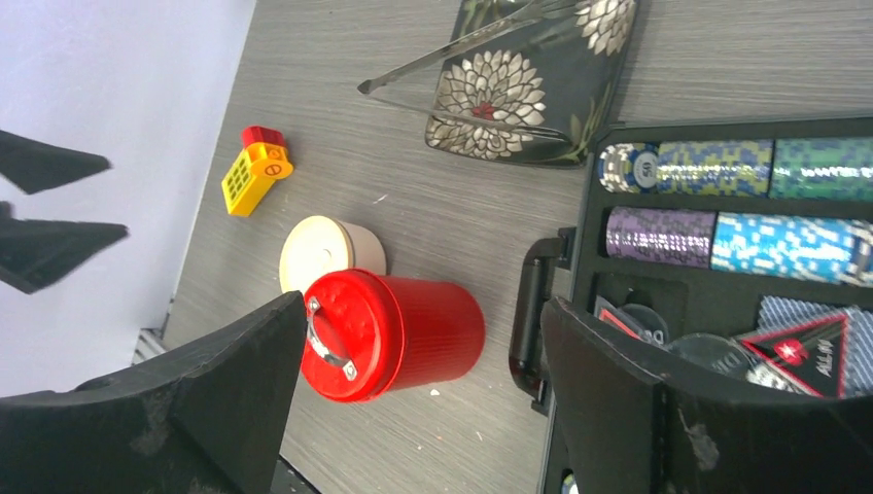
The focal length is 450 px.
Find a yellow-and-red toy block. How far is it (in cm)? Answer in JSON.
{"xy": [262, 167], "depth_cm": 63.7}
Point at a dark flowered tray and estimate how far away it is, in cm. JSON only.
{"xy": [534, 79], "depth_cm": 44.9}
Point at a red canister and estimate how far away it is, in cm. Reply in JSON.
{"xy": [395, 337], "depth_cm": 33.6}
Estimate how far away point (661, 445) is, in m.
0.073
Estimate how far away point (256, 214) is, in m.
0.707
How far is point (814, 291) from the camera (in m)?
0.275
